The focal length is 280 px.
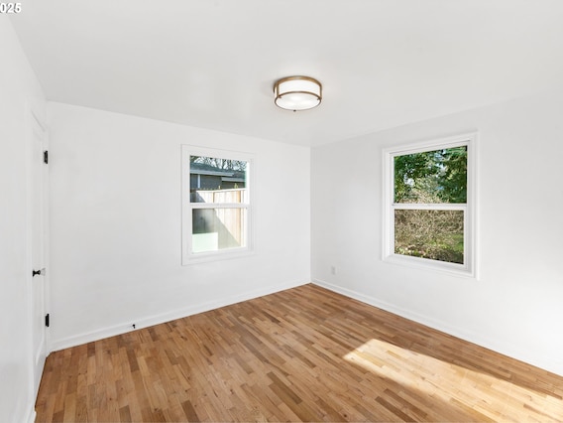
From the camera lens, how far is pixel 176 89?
2484 mm

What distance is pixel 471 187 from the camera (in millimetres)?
2838

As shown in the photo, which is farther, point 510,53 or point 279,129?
point 279,129

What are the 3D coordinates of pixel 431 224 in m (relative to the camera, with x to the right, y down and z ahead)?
(1.84, 0.16, 3.31)

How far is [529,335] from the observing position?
7.97ft

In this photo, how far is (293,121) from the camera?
3.37m

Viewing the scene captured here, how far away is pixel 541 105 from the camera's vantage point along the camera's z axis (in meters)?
2.34

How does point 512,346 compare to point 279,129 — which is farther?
point 279,129

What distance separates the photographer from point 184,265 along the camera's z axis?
3589 mm

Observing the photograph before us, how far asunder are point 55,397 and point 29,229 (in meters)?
1.27

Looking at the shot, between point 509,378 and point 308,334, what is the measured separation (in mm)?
1789

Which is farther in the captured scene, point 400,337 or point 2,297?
point 400,337

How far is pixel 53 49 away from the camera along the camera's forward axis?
6.16 feet

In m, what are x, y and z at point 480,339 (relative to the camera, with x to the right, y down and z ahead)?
(2.03, 1.30, 2.74)

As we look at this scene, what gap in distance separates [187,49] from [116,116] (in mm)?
1721

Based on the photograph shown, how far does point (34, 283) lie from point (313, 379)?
7.56ft

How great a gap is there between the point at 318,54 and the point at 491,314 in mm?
2904

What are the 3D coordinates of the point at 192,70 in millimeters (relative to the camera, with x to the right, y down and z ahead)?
(-670, -1070, 2139)

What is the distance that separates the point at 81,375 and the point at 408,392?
8.72ft

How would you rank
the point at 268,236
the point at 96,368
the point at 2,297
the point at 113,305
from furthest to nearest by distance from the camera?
the point at 268,236 > the point at 113,305 > the point at 96,368 > the point at 2,297

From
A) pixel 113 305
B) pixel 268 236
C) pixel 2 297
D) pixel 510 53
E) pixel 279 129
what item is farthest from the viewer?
pixel 268 236

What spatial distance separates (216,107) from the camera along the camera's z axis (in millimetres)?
2933

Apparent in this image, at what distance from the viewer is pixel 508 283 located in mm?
2566
